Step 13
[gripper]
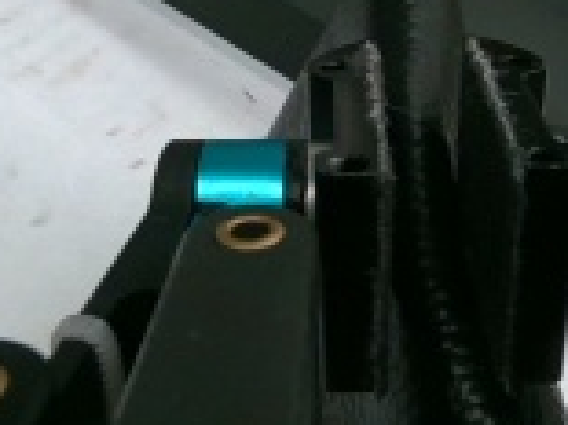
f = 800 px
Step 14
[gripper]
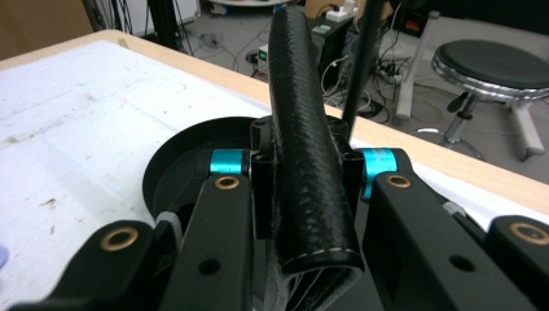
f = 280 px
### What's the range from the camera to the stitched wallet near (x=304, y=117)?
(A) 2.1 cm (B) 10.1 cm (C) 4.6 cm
B

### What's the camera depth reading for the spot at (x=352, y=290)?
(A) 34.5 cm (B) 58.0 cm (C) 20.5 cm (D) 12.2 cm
C

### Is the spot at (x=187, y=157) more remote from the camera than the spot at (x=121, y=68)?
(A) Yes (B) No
B

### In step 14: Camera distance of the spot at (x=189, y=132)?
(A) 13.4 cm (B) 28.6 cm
B

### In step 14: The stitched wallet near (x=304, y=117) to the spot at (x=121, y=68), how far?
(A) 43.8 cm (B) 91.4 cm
A

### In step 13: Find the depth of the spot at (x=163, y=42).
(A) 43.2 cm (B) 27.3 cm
B

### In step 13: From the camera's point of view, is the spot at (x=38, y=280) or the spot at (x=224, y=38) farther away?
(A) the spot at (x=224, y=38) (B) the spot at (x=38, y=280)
A

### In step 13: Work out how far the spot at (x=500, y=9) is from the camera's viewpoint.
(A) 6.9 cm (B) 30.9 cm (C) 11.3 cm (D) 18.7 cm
B

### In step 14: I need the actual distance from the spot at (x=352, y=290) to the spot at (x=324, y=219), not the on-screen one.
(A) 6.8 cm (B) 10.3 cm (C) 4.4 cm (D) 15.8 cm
D

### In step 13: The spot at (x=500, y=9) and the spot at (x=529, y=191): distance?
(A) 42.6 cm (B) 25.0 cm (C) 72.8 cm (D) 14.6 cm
B

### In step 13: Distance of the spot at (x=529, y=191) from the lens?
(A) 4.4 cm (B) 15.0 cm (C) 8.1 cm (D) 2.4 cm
C

